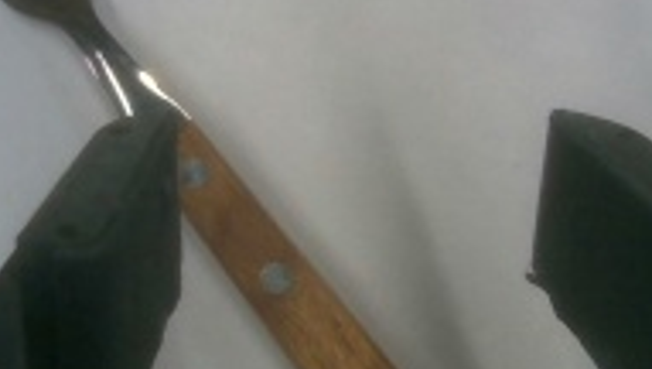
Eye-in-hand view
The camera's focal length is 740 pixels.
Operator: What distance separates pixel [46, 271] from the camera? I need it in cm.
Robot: 6.8 centimetres
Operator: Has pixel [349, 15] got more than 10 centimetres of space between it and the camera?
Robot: Yes
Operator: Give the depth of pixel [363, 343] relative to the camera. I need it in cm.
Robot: 14.6 centimetres
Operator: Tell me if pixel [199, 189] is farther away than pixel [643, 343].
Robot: Yes
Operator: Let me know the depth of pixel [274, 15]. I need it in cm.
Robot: 17.0 centimetres
